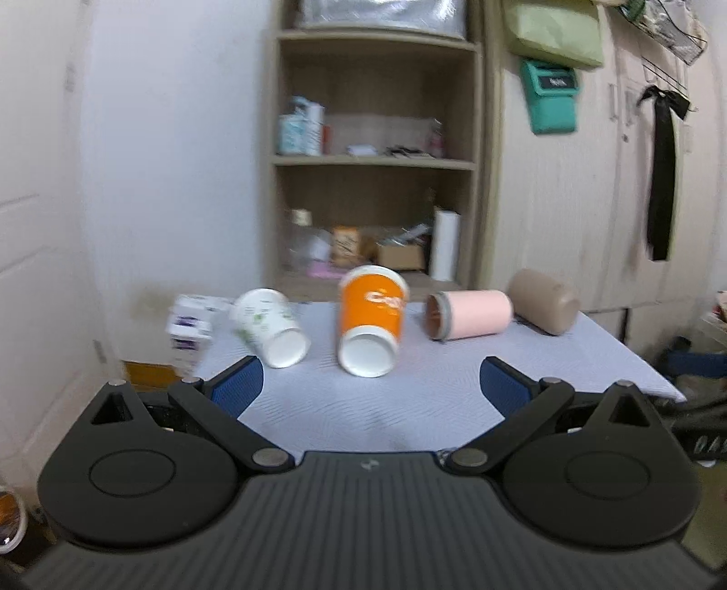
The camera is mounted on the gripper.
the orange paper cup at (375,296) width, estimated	7.1 centimetres
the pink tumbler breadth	5.9 centimetres
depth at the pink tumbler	40.6 centimetres
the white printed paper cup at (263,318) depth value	36.0 centimetres
